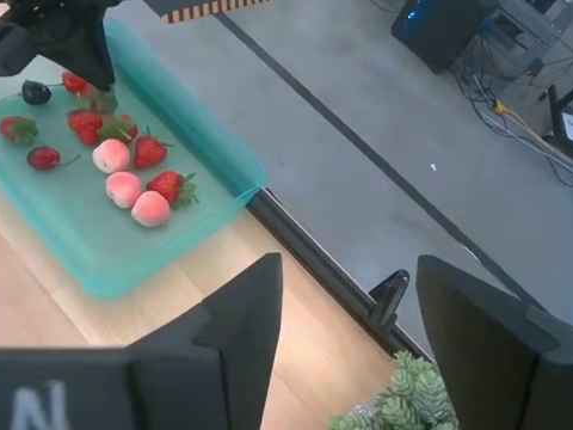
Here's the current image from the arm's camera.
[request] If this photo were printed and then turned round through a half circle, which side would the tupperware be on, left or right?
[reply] right
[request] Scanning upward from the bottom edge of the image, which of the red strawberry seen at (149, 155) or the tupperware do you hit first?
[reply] the tupperware
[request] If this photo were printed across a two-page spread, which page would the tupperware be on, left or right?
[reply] left
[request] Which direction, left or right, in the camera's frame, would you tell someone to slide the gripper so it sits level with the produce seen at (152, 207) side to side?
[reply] left
